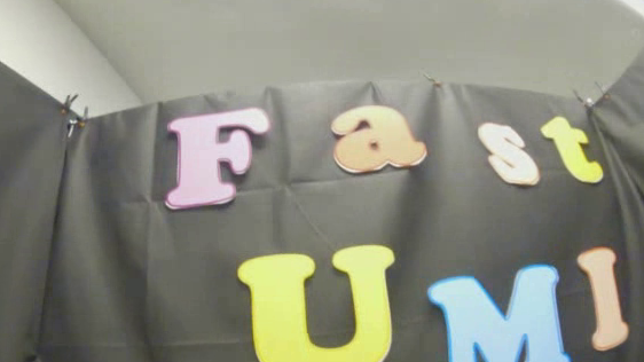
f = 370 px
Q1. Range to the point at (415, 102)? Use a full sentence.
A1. The distance from the camera to the point at (415, 102) is 121.0 cm.

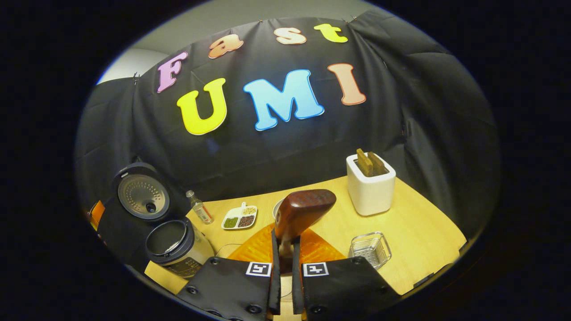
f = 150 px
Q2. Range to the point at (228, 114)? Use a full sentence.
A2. The distance from the camera to the point at (228, 114) is 68.8 cm.

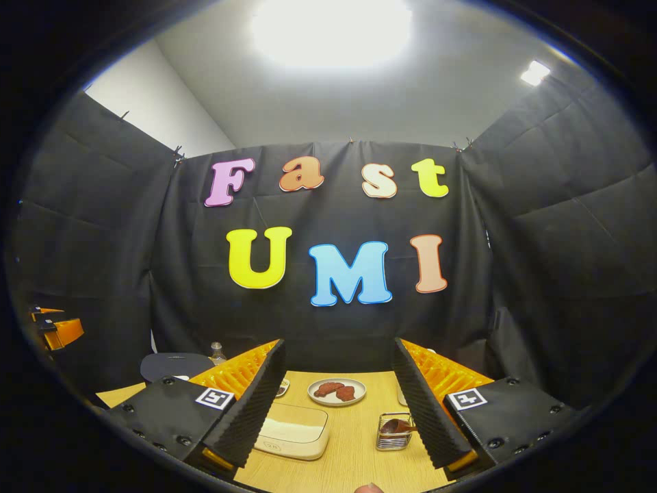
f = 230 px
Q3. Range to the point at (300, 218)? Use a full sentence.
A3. The distance from the camera to the point at (300, 218) is 109.8 cm.

